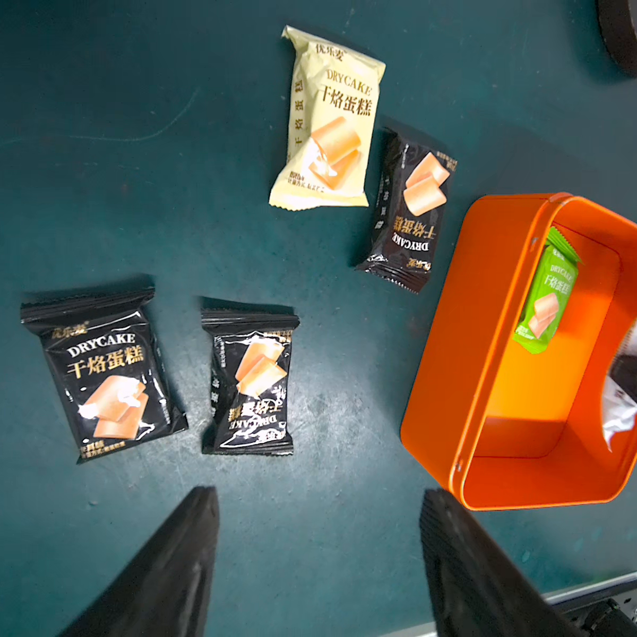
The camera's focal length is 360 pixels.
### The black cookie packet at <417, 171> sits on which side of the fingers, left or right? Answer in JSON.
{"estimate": "right"}

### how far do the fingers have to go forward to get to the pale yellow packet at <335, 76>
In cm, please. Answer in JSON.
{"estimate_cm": 13.6}

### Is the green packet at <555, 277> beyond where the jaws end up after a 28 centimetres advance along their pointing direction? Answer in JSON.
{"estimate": false}

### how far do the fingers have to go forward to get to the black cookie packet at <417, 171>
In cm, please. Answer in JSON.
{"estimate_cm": 14.9}

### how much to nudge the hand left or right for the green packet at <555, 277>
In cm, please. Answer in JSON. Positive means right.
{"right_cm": 16.7}

